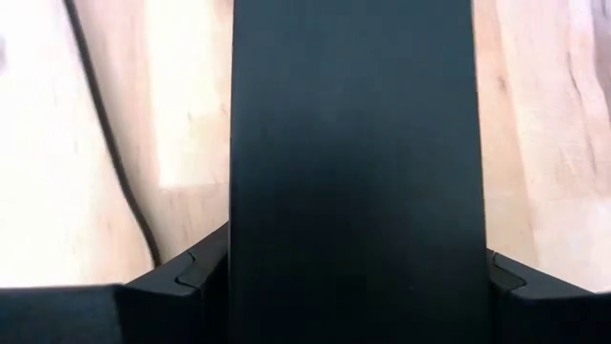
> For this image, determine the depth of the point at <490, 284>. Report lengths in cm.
6.4 centimeters, roughly.
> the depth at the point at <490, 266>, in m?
Somewhere near 0.069 meters.
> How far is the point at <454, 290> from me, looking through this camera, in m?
Estimated at 0.062 meters.
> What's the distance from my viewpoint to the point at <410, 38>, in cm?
About 6.9 centimeters.
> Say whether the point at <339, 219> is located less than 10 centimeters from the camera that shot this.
Yep.
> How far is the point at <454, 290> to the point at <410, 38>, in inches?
Close to 2.1 inches.
